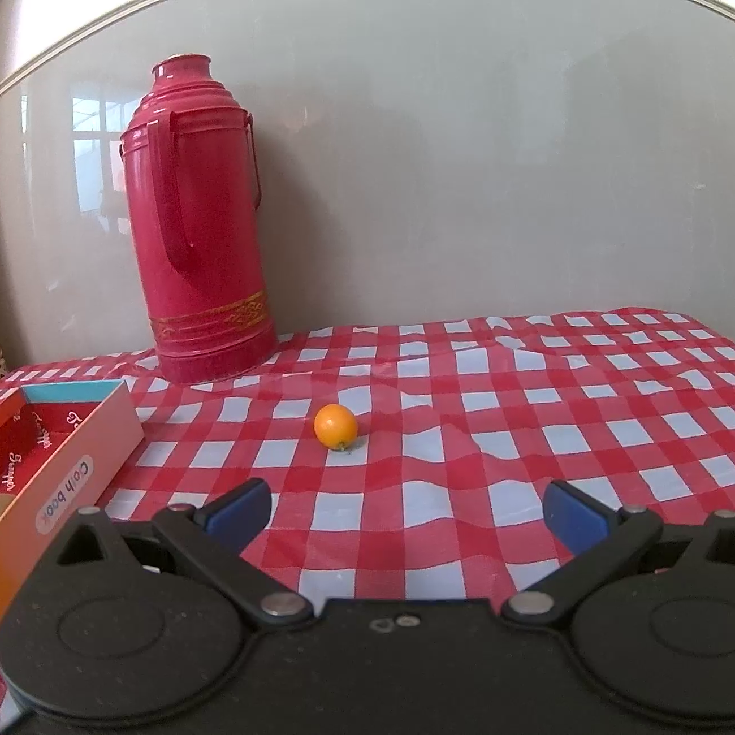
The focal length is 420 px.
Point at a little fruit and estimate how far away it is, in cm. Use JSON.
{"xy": [336, 427], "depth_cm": 28.8}
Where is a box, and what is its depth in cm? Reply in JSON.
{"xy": [85, 427], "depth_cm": 23.7}
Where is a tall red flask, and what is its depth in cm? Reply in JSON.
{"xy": [191, 177], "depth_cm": 31.8}
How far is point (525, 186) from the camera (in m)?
0.472
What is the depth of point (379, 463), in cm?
28.1
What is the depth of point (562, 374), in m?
0.379
